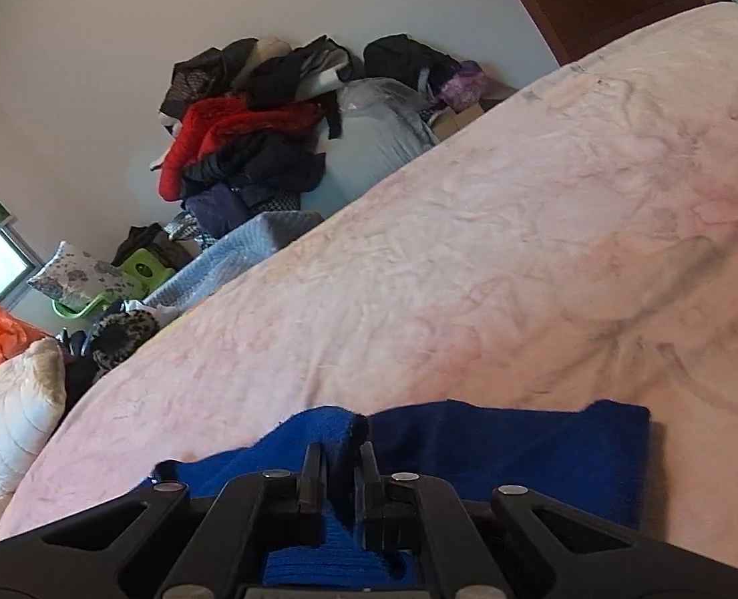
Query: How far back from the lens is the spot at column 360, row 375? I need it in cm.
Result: 32.6 cm
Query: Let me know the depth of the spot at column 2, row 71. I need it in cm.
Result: 213.6 cm
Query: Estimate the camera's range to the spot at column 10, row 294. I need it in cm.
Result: 210.4 cm
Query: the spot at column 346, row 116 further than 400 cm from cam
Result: no
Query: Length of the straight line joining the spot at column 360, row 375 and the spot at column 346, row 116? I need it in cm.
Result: 159.4 cm
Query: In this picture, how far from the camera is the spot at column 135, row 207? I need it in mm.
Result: 2612 mm
